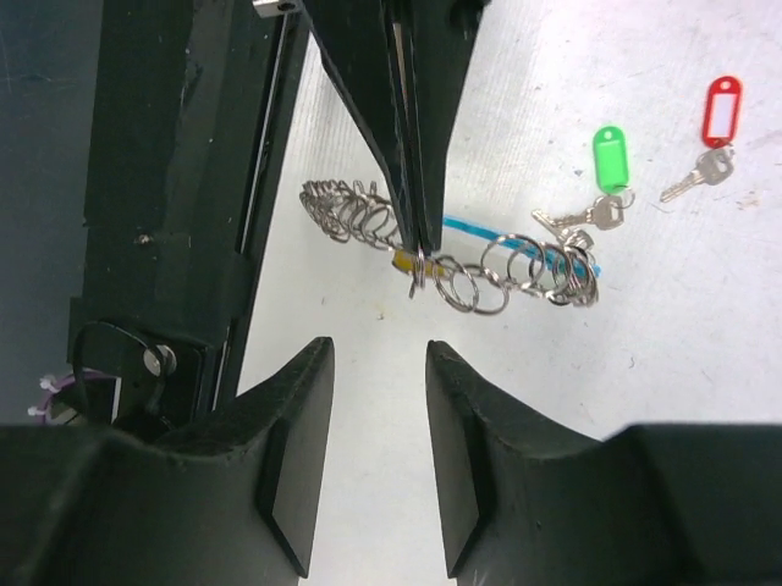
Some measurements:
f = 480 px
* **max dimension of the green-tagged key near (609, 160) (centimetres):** 5.1
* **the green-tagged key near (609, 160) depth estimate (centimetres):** 35.5
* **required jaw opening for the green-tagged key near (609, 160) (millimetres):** 25
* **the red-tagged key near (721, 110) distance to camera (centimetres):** 34.2
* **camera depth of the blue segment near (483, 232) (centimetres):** 37.8
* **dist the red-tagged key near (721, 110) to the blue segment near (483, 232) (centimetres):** 18.9
